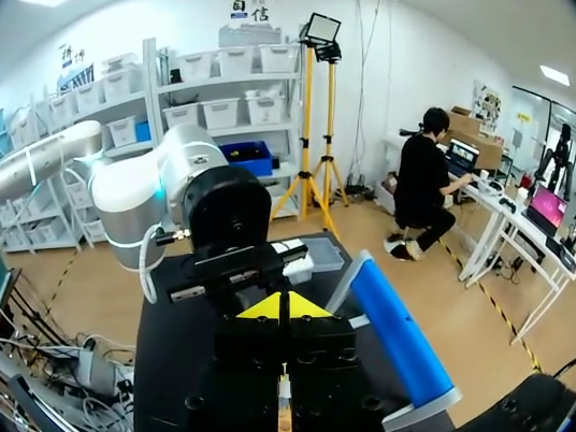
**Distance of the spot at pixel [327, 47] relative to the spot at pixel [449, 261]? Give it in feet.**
about 7.1 feet

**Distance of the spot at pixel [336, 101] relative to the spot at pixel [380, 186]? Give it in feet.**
about 3.5 feet

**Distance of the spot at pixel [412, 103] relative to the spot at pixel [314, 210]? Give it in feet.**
about 6.4 feet

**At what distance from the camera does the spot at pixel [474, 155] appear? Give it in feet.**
about 4.6 feet

